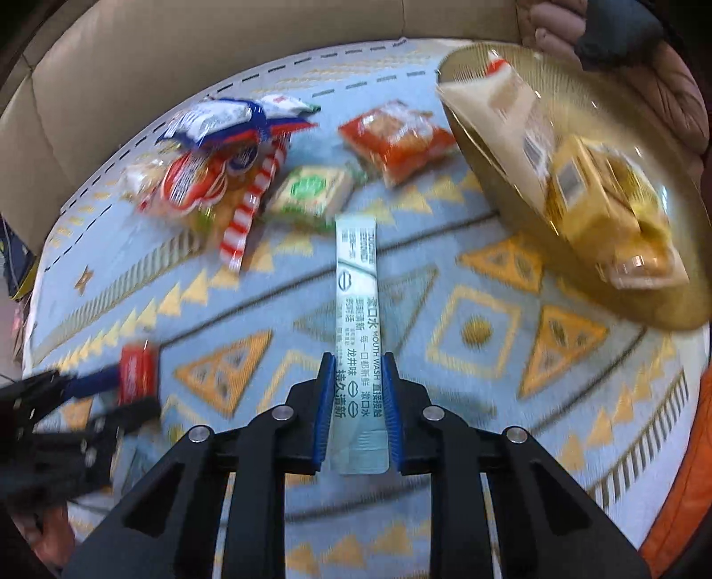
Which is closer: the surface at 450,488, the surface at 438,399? The surface at 450,488.
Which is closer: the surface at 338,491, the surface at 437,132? The surface at 338,491.
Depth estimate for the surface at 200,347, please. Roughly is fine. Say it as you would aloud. Sixteen centimetres.
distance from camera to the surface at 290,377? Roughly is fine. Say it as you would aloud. Fourteen centimetres.
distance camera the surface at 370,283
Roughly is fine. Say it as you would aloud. Fifteen centimetres.
